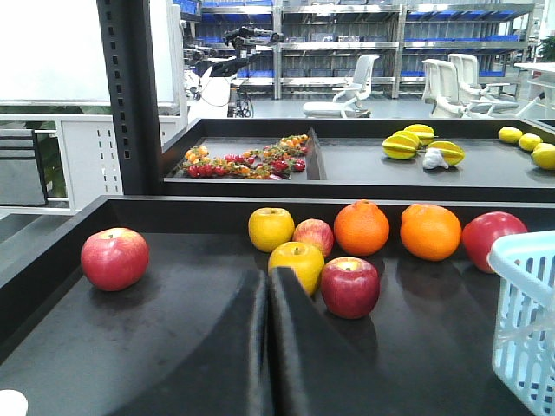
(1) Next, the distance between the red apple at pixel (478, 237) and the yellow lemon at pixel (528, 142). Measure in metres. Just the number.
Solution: 0.868
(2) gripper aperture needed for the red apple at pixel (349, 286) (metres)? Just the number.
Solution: 0.076
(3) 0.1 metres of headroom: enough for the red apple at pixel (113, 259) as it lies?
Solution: Yes.
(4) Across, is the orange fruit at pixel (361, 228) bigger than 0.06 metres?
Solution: Yes.
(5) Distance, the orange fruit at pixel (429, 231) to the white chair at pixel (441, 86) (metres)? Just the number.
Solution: 2.521
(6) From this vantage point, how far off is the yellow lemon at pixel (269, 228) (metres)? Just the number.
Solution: 0.735
